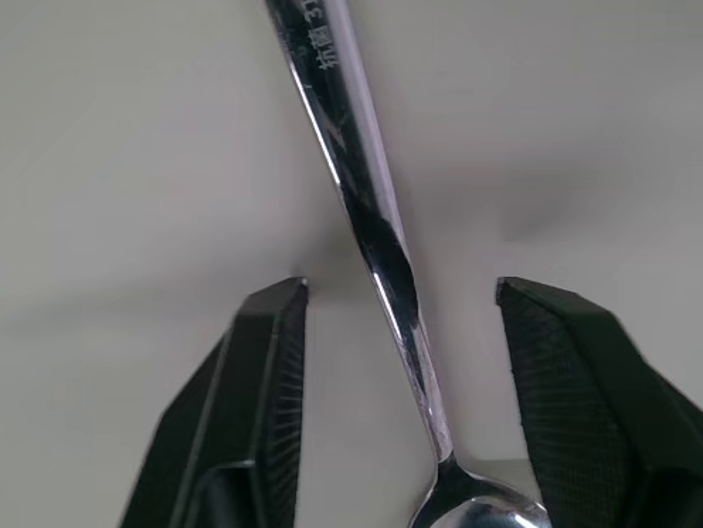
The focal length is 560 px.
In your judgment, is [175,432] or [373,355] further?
[373,355]

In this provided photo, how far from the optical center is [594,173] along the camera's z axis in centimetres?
11.0

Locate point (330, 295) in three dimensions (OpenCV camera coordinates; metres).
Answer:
(-0.004, 0.006, 0.105)

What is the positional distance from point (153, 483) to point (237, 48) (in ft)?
0.210

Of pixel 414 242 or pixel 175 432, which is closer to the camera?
pixel 175 432

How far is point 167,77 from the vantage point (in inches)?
3.41

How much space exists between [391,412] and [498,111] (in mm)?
60

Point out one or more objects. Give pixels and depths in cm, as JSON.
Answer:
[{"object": "metal spoon", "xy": [352, 178], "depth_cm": 9.7}]

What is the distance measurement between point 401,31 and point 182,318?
6.4 cm

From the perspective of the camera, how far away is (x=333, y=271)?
0.104 metres

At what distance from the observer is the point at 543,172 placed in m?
0.107

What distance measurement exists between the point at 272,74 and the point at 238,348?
0.045 meters

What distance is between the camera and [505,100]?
0.331 ft

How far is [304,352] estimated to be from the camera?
3.87 inches

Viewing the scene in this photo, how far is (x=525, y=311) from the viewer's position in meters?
0.089

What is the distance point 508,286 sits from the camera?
0.094 meters

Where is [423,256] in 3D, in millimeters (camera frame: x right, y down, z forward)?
(13, -1, 106)
